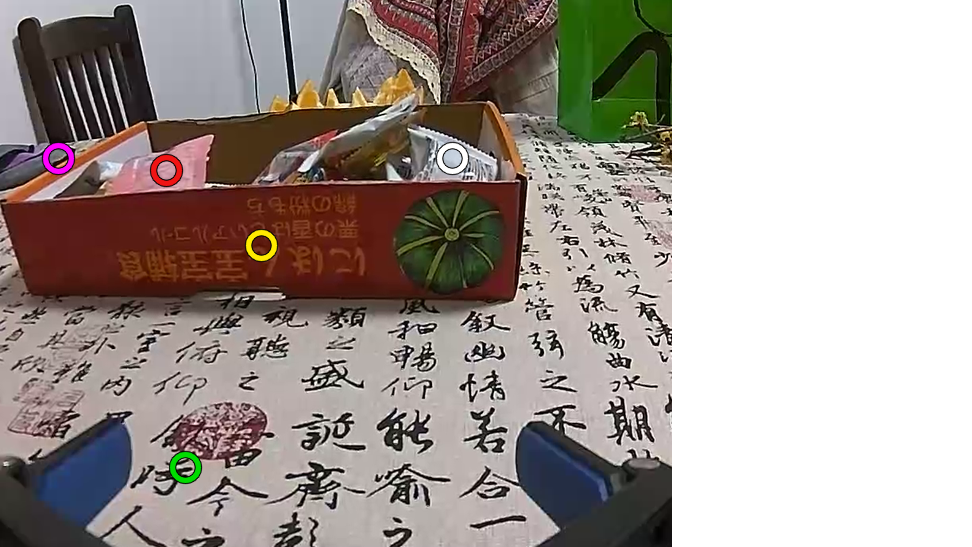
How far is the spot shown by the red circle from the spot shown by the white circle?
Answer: 184 millimetres
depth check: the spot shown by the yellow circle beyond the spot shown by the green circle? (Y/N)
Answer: Y
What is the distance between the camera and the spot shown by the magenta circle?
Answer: 742 millimetres
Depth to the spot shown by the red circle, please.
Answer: 375 millimetres
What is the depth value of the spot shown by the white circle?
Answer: 338 millimetres
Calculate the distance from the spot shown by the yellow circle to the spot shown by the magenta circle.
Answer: 553 millimetres
